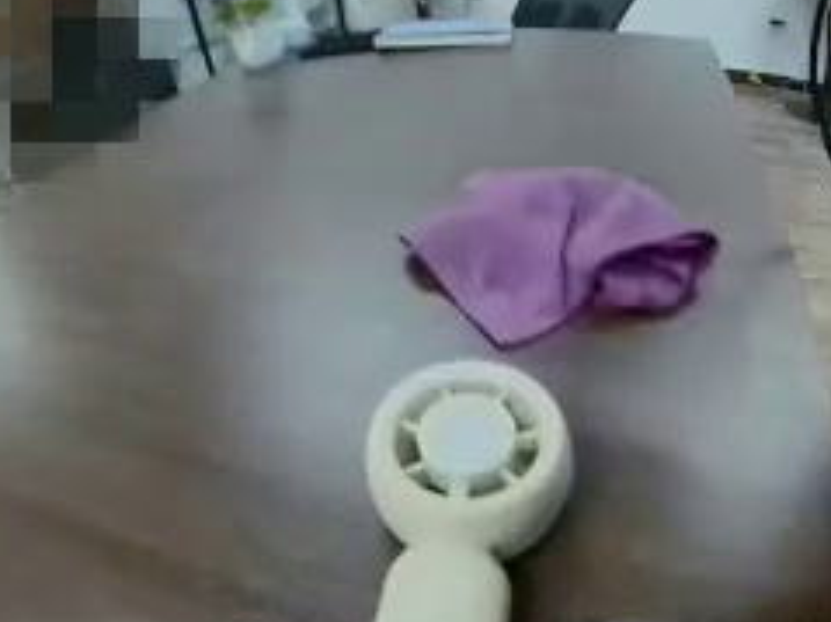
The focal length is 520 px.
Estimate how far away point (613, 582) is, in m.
0.177
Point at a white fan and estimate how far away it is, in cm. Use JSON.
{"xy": [460, 470], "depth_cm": 16.9}
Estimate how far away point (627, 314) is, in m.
0.272
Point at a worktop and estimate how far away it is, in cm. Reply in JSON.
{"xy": [88, 439], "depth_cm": 25.5}
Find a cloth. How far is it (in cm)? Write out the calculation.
Position in the image: (554, 244)
Opposite edges: (427, 278), (684, 219)
Size in pixels = sqrt((684 - 427)**2 + (278 - 219)**2) = 264 px
Physical size ~ 14.9 cm
Depth = focal length * physical size / size in pixels = 520 * 14.9 / 264 = 29.3 cm
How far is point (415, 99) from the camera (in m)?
0.566
